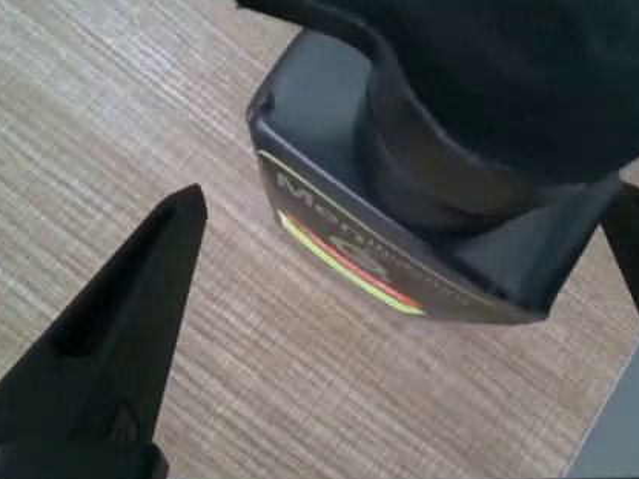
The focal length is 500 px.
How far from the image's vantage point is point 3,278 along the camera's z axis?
16.4cm

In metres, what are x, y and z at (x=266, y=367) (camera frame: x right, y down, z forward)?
(-0.016, 0.041, 0.164)

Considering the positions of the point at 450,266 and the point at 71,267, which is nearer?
the point at 450,266

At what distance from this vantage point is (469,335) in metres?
0.168

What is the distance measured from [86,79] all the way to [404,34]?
0.520ft

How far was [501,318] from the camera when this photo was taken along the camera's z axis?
9.5cm

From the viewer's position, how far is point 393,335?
0.547 feet

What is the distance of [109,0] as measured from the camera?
0.182m

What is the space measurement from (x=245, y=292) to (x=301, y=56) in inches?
3.87

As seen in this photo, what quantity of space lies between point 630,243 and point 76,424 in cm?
10.6

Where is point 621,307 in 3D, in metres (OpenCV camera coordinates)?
(0.110, 0.025, 0.174)

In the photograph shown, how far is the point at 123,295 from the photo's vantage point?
3.56 inches

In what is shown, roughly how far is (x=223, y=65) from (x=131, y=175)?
0.051 metres

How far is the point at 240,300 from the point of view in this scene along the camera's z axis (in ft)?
0.546

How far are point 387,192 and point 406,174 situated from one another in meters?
0.012

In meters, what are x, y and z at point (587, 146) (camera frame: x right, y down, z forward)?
(0.028, -0.010, 0.049)

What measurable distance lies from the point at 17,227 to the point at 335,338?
0.353 ft

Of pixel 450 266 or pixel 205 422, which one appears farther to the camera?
pixel 205 422

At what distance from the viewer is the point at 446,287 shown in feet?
0.312

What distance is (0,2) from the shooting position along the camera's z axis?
0.588ft

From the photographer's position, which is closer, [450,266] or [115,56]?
[450,266]
